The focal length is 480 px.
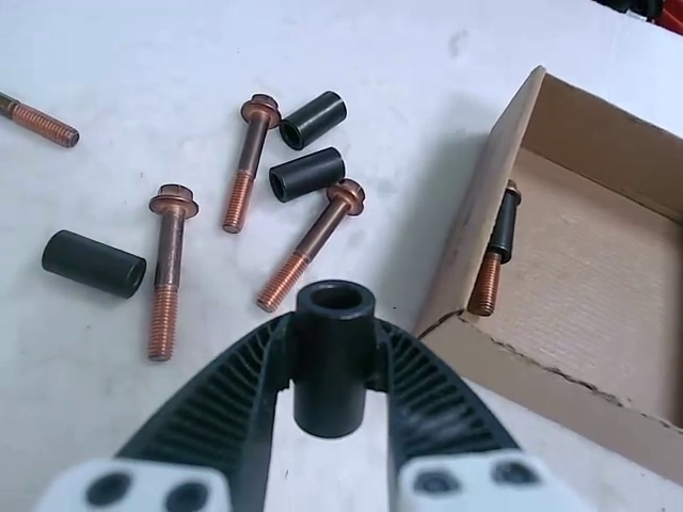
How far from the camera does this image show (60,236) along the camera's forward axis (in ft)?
0.64

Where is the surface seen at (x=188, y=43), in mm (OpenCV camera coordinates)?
(-93, -122, 276)

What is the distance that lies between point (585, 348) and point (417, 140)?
143mm

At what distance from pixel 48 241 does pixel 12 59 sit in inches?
4.70

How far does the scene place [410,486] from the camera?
7.5 cm

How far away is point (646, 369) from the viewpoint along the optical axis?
24.2 centimetres

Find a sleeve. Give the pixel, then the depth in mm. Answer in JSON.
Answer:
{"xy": [333, 389], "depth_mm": 123}

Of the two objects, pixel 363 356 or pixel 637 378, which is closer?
pixel 363 356

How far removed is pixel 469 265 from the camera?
18.9 cm

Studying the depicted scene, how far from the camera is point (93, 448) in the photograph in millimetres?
176

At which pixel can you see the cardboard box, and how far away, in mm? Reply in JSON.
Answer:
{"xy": [480, 213], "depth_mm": 209}

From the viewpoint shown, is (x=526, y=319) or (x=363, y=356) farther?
(x=526, y=319)

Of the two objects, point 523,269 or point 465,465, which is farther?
point 523,269

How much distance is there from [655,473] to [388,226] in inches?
6.62

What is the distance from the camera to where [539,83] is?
0.24 meters

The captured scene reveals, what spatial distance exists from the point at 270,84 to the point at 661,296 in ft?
0.81

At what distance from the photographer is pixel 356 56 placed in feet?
0.99

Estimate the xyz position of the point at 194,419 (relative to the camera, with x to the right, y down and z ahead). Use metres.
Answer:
(-0.030, 0.031, 0.092)

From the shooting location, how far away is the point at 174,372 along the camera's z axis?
0.19 meters
